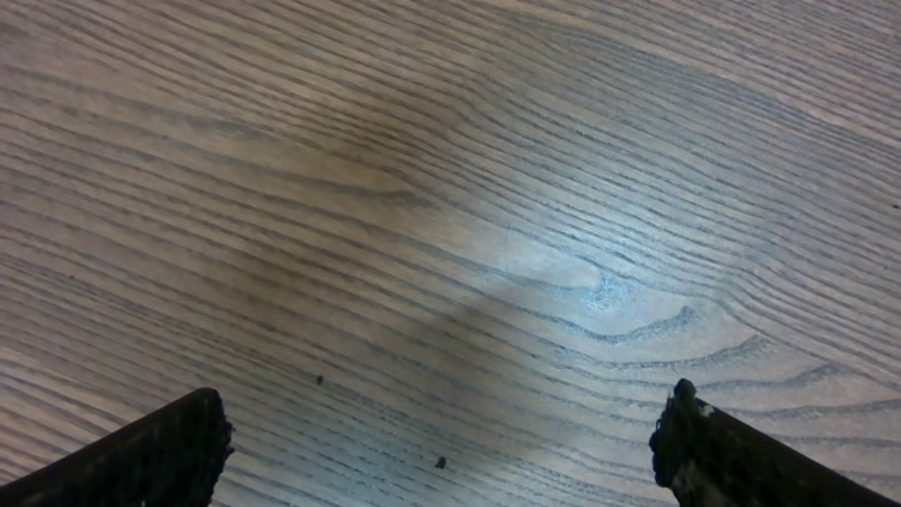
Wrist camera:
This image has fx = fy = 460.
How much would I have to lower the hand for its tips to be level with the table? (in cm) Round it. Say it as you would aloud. nine centimetres
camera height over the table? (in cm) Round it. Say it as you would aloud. eighteen centimetres
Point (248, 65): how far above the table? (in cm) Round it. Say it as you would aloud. zero centimetres
